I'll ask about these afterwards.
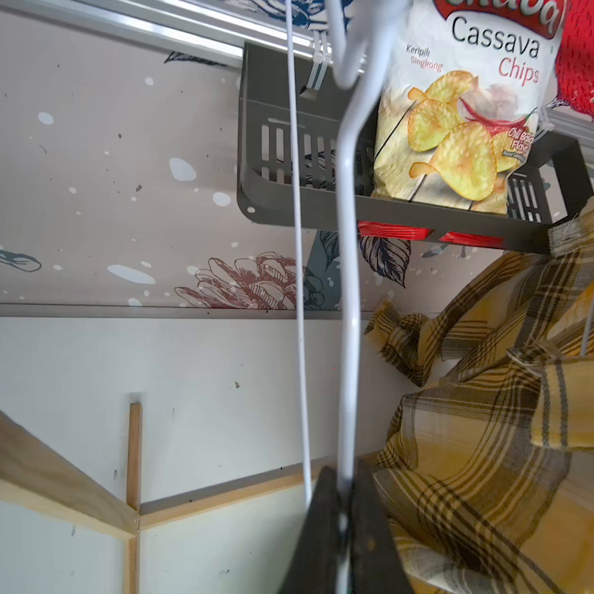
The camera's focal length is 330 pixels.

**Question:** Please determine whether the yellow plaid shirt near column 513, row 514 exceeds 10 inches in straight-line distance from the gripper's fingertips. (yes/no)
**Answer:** No

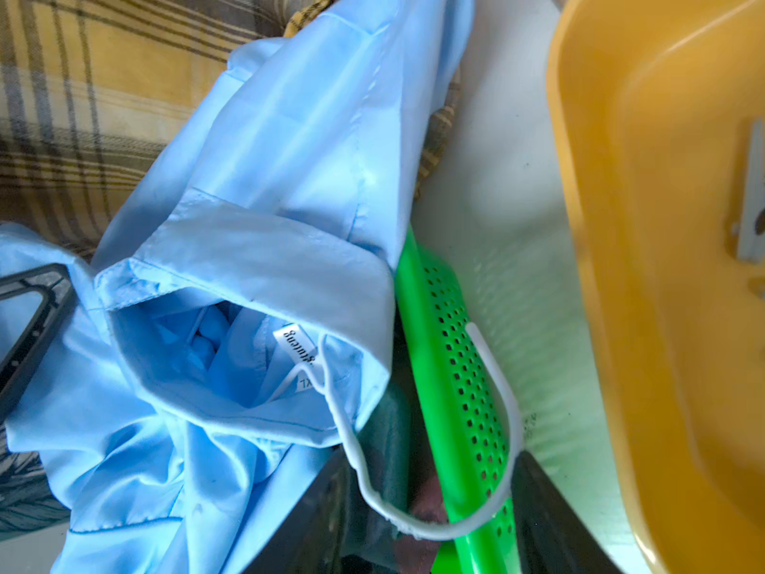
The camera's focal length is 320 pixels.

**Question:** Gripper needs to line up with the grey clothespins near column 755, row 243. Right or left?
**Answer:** Right

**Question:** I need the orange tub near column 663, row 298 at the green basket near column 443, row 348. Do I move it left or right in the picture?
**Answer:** Left

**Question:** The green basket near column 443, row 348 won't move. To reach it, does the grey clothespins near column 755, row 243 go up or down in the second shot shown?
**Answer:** Down

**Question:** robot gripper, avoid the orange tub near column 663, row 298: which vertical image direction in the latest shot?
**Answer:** Down

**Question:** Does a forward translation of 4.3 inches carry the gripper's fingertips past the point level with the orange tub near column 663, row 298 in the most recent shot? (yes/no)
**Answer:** Yes

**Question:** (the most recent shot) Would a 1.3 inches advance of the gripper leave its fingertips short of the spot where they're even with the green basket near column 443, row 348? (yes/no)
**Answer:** Yes

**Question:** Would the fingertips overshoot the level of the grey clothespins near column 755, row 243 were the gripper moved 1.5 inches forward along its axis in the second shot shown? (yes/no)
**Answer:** No

